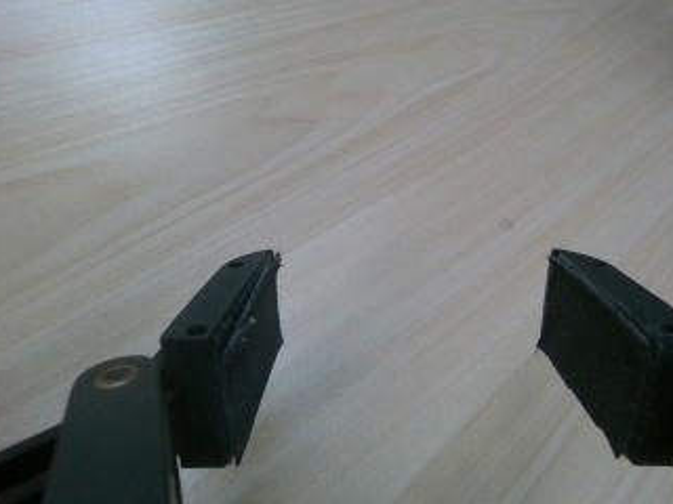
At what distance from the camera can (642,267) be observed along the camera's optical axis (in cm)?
19.6

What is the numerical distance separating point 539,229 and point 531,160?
43 millimetres

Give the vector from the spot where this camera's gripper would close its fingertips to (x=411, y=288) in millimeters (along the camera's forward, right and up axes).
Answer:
(56, 10, -6)

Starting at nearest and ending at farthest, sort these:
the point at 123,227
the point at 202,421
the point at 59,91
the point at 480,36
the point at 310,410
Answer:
the point at 202,421 → the point at 310,410 → the point at 123,227 → the point at 59,91 → the point at 480,36

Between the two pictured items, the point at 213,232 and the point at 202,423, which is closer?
the point at 202,423

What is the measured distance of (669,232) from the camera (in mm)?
212

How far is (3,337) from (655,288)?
242 mm

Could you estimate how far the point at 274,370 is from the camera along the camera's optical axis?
0.471 feet

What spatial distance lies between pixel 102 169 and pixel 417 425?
0.467 feet

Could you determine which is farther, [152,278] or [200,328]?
[152,278]

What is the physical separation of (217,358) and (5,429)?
93mm

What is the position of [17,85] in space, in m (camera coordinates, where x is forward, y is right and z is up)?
(0.184, -0.123, 0.065)

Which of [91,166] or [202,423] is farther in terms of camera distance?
[91,166]

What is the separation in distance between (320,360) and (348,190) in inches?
2.86

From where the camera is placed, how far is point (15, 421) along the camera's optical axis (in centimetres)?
12.6

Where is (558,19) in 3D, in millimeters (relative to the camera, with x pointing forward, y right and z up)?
(303, 153, 161)

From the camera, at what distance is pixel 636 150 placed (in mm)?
242

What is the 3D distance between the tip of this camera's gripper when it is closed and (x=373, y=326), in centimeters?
4.9

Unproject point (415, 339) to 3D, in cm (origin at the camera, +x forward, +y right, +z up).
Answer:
(15.8, 2.8, -3.0)

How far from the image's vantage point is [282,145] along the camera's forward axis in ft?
0.635

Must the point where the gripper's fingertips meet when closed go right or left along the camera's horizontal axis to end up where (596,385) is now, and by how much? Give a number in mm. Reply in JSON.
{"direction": "right", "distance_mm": 29}

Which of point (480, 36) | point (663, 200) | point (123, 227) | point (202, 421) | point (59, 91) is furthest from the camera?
point (480, 36)

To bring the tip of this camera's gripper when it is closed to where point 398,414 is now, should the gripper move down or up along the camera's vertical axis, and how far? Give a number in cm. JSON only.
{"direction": "down", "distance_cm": 4.4}

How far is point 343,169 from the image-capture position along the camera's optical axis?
0.634ft

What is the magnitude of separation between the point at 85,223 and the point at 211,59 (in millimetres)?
99

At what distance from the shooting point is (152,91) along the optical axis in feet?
0.643

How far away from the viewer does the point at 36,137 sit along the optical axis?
173mm
